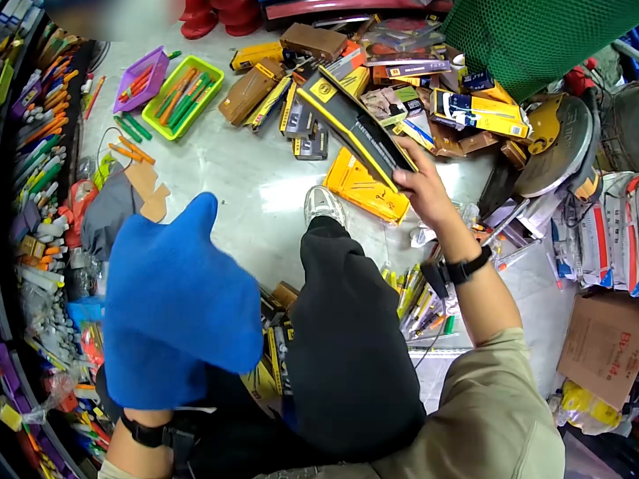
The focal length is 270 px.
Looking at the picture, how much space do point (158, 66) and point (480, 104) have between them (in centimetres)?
103.8

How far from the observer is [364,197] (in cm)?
74.2

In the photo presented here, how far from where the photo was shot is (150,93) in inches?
27.83

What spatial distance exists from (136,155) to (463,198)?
46.22 inches

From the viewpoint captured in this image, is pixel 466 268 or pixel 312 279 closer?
pixel 466 268

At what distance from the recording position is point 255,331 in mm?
305

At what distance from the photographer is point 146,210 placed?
78.5cm

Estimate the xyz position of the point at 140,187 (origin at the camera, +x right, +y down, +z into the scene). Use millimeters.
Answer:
(-624, -174, 792)

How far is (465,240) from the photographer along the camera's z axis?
36.1 centimetres

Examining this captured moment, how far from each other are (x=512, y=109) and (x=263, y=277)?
0.89 metres

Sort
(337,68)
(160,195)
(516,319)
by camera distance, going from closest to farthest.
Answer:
1. (516,319)
2. (337,68)
3. (160,195)

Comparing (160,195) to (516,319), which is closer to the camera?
(516,319)

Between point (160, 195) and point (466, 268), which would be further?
point (160, 195)

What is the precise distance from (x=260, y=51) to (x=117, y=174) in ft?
2.19

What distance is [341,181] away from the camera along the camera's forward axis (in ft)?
2.45

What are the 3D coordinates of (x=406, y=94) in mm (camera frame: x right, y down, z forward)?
(252, -415, 679)

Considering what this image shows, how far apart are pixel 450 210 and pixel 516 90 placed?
57.3 centimetres

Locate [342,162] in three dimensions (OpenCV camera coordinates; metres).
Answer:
(0.063, -0.210, 0.731)

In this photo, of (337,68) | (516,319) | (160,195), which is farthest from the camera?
(160,195)

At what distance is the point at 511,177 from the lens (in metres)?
0.69

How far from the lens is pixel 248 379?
65.6cm

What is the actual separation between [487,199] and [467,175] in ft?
0.41

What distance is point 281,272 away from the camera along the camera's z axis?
0.79 m
